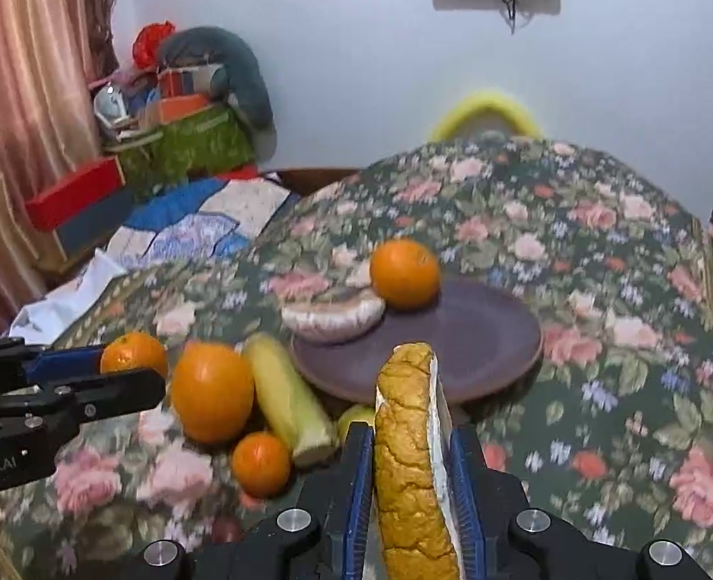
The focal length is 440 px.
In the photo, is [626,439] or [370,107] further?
[370,107]

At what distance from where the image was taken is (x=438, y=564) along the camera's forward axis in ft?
0.26

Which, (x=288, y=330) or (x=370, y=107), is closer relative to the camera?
(x=288, y=330)

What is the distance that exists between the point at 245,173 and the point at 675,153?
1.36m

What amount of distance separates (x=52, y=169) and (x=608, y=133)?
2.08 meters

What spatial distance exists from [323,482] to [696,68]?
1.55 metres

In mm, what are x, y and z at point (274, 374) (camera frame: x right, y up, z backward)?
(-56, -56, -292)

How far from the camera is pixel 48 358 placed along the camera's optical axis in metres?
0.17

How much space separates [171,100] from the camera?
1434 millimetres

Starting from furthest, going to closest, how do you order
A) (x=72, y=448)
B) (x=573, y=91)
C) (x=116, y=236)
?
(x=573, y=91)
(x=116, y=236)
(x=72, y=448)

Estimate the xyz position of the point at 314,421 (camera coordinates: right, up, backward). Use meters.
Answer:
(-0.027, -0.079, -0.258)

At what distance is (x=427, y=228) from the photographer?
51.3cm

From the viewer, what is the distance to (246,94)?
1.59 meters

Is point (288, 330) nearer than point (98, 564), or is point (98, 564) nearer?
point (98, 564)

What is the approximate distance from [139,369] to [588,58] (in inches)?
57.56

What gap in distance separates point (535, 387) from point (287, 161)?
171.4 cm

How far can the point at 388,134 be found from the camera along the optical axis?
5.155ft

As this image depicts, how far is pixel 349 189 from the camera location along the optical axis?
72.7cm

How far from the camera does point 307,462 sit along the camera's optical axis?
0.26 meters

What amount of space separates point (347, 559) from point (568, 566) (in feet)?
0.13

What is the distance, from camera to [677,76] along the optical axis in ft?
3.23

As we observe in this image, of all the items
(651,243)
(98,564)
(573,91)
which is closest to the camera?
(98,564)

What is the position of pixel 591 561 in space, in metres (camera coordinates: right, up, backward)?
(0.039, -0.045, -0.055)
